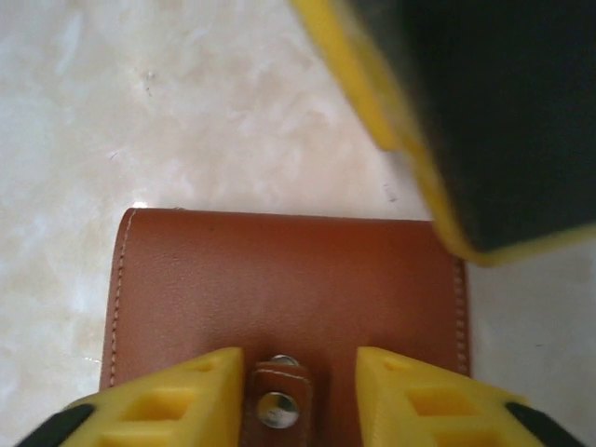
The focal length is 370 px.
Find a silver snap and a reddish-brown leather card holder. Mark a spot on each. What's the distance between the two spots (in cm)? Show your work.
Silver snap: at (277, 412), depth ≈ 9.1 cm
Reddish-brown leather card holder: at (311, 289), depth ≈ 10.2 cm
Difference across the image ≈ 3.0 cm
Depth difference = 10.2 − 9.1 = 1.1 cm
Distance = √(difference across the image² + depth difference²) = √(3.0² + 1.1²) = 3.2 cm
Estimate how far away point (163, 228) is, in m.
0.108
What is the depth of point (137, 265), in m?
0.105
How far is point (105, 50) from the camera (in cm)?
15.1
